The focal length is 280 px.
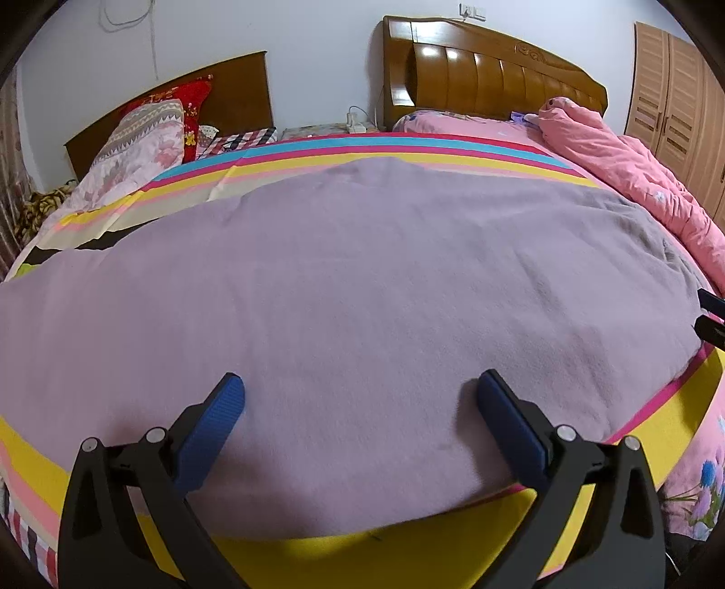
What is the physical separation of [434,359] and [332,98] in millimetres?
1577

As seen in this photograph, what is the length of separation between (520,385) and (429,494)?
59mm

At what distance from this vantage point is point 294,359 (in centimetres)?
11.9

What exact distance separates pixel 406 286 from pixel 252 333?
0.083 m

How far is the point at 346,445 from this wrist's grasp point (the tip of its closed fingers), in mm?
43

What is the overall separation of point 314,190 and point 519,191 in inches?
7.54

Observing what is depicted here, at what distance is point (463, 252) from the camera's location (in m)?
0.166

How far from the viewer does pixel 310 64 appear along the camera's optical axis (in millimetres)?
1066

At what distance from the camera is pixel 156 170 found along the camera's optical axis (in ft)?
2.395

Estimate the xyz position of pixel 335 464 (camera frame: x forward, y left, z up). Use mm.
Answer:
(87, 9, -59)

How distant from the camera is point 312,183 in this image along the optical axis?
234 millimetres

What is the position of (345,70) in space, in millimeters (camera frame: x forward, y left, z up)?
(1123, 79, 1198)

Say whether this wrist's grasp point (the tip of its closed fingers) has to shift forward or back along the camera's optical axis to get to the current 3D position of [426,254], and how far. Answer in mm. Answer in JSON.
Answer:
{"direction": "forward", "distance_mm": 36}

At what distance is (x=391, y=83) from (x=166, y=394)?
5.104ft

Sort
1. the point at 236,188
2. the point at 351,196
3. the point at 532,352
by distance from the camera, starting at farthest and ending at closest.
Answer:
the point at 236,188
the point at 351,196
the point at 532,352

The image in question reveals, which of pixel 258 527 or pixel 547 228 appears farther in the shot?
pixel 547 228

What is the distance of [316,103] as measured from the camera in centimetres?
123.6

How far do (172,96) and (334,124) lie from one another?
2.907ft

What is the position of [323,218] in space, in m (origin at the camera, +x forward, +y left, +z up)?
(0.198, 0.027, 0.057)

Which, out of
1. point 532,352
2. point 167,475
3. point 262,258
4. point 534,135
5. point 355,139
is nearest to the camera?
point 167,475

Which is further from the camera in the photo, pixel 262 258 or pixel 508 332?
pixel 262 258

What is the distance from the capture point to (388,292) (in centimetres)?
14.5

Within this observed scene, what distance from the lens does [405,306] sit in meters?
0.139

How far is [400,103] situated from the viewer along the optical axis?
3.864 ft

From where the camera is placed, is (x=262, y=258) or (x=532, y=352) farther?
(x=262, y=258)

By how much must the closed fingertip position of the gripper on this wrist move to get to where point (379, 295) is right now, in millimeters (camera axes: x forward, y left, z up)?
(14, -9, 36)

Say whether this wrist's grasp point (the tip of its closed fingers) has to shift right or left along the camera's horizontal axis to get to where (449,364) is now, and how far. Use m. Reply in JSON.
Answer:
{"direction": "right", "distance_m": 0.038}
